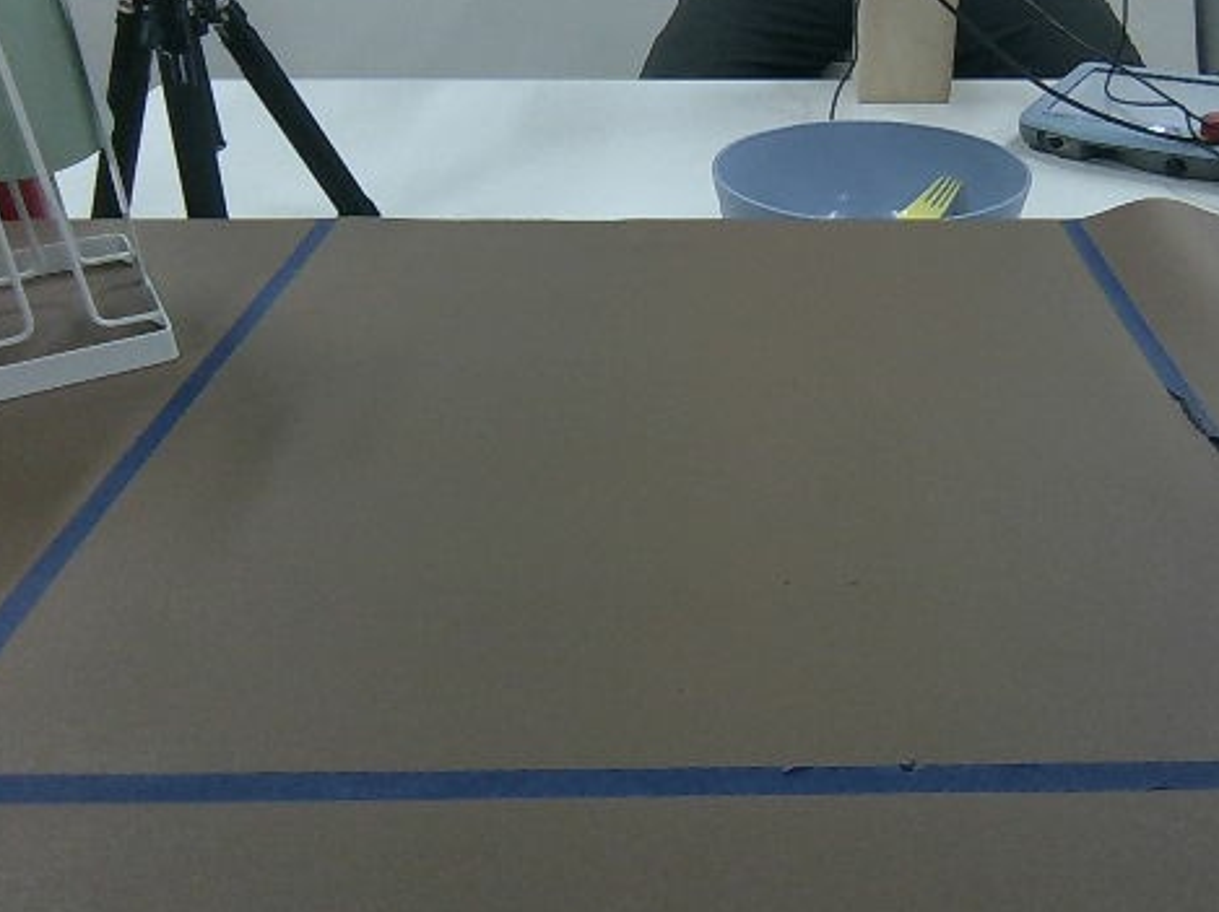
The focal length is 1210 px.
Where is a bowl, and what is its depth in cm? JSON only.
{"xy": [851, 167], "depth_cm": 82.3}
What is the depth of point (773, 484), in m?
0.434
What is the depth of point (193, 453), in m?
0.447
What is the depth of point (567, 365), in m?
0.510
